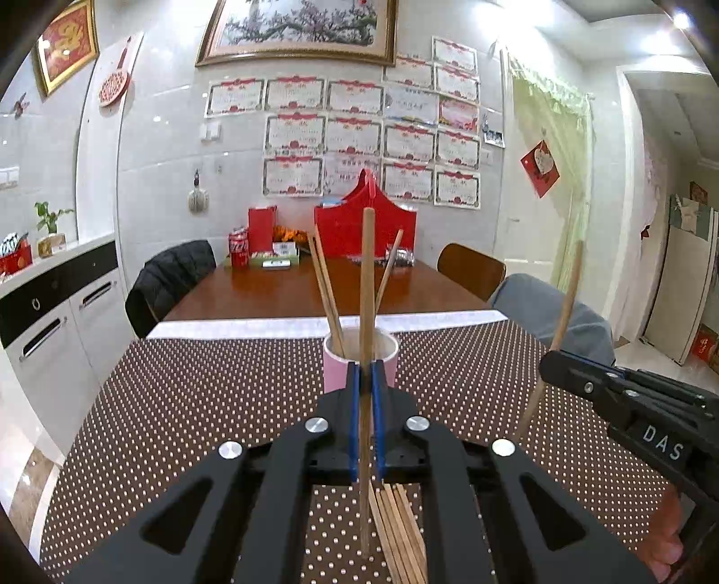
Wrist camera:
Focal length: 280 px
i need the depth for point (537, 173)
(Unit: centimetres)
148.5cm.

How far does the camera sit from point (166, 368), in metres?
0.364m.

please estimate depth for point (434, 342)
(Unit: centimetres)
51.4cm.

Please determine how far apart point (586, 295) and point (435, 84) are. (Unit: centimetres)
198.9cm.

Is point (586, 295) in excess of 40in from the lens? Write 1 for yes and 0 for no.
1

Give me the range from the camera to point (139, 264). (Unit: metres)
1.089m.

